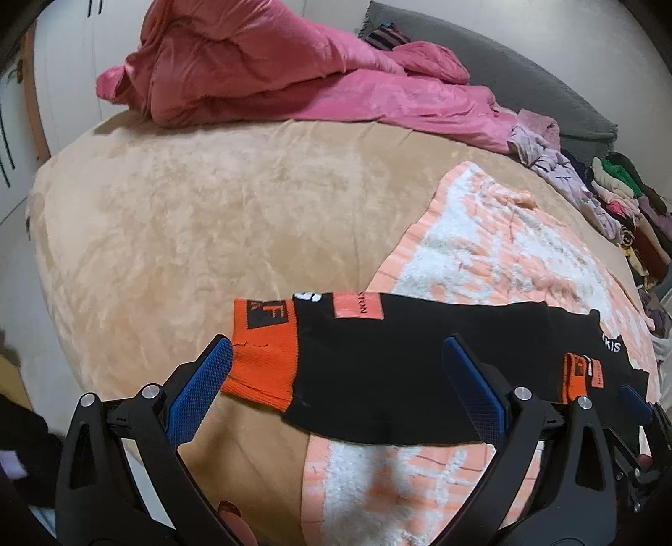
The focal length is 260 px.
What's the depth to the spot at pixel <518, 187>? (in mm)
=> 546 mm.
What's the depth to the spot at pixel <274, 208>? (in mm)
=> 295 mm.
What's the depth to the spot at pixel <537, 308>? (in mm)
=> 227 mm.
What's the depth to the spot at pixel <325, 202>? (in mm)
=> 317 mm.
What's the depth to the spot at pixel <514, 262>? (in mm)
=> 295 mm.
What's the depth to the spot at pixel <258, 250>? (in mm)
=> 249 mm.
